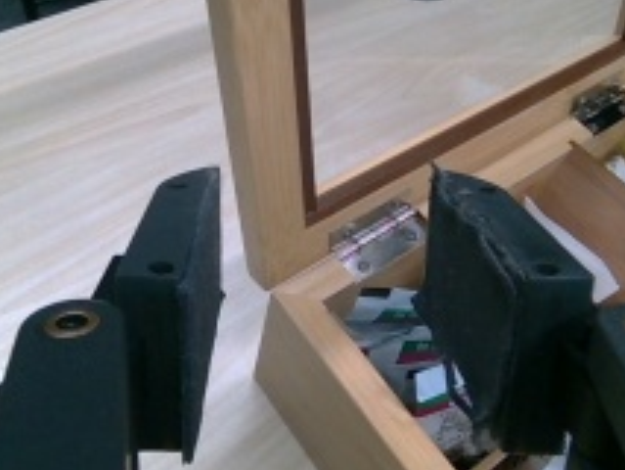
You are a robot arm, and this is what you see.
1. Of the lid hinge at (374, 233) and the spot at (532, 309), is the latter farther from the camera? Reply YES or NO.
NO
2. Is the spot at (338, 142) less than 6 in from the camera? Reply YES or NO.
NO
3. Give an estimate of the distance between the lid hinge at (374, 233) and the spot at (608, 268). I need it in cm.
10.5 cm
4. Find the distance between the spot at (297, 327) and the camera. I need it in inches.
8.2 in
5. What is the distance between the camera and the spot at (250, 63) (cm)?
16.4 cm
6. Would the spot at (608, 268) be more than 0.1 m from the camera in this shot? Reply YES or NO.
YES
